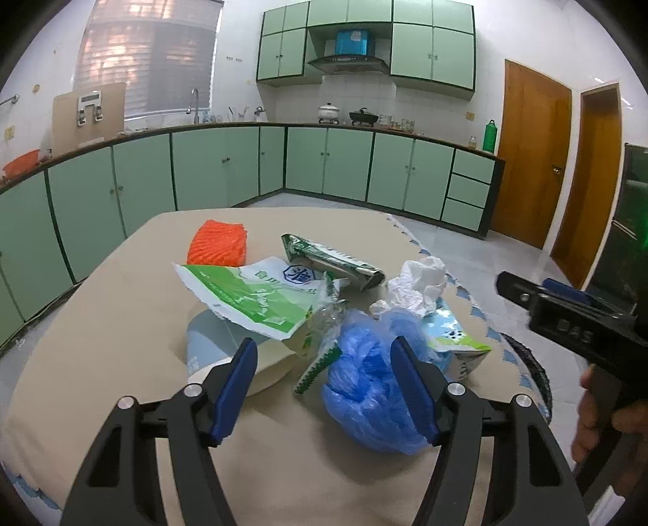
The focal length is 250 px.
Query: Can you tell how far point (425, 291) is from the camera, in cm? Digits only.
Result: 22.8
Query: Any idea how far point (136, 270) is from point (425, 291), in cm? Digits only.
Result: 37.9
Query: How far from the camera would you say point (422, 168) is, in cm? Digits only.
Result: 188.3
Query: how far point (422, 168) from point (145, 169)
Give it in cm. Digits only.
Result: 210.5
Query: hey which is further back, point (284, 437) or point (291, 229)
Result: point (291, 229)
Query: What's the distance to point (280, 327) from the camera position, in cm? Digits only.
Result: 15.5
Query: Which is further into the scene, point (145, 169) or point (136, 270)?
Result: point (145, 169)
